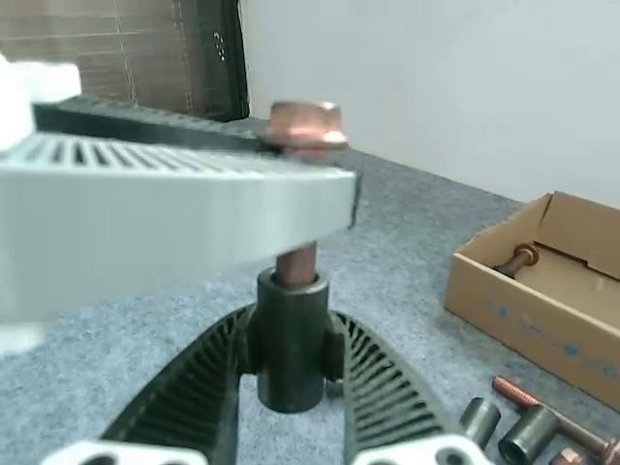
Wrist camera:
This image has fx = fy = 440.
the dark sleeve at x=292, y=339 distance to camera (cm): 10.6
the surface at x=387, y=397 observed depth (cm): 8.9
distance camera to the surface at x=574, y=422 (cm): 24.3
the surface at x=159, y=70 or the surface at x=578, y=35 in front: surface at x=578, y=35
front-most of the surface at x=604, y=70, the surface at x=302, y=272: surface at x=302, y=272
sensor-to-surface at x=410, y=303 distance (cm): 34.6
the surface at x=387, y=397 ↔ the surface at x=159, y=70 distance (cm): 70.4
